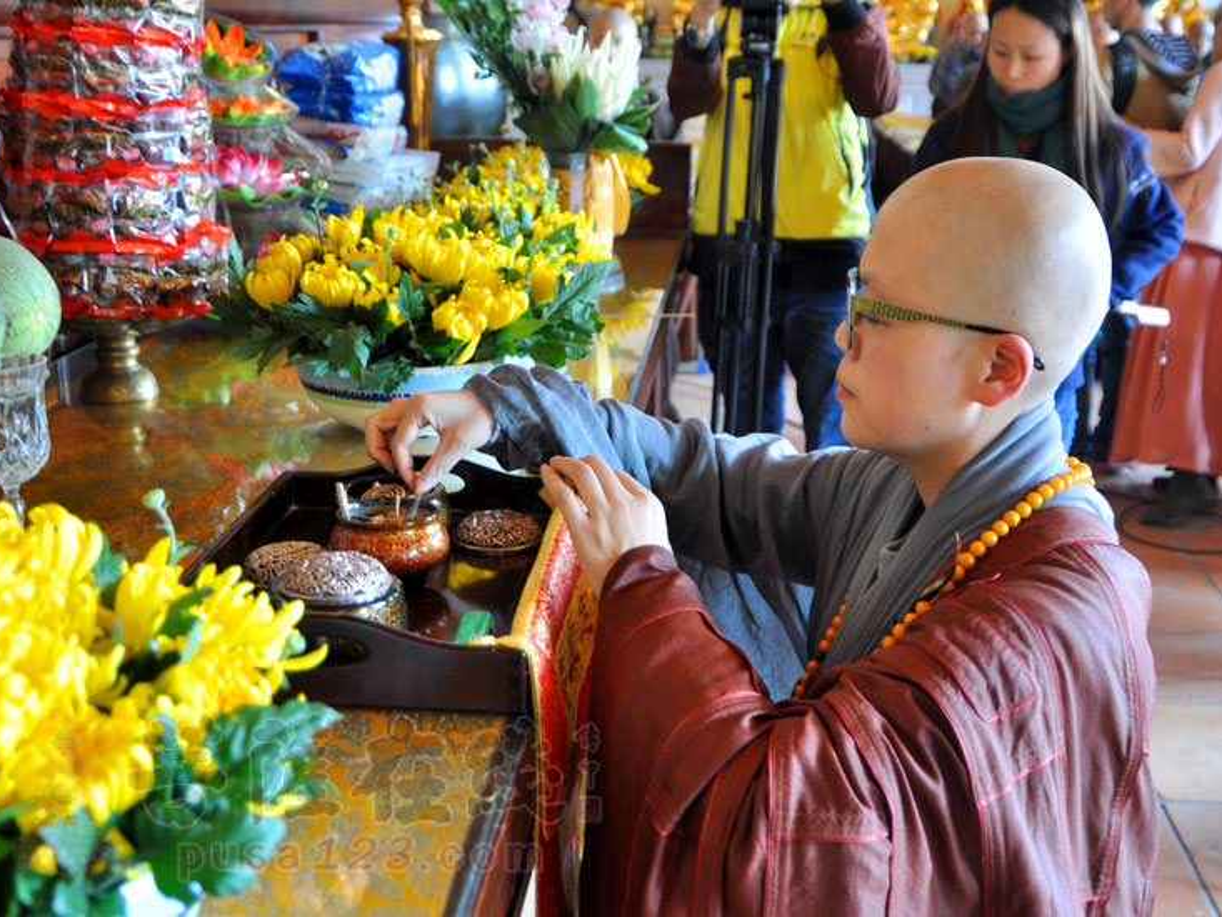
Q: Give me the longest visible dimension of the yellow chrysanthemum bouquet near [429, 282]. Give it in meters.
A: 0.414 m
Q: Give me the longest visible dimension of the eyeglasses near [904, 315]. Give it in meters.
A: 0.180 m
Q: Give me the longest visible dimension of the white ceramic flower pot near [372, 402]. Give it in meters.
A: 0.241 m
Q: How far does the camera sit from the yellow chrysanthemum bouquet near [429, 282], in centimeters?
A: 207.7 cm
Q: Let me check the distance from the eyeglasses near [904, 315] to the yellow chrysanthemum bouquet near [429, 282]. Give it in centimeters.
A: 59.3 cm
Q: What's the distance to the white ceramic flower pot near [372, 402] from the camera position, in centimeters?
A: 212.2 cm
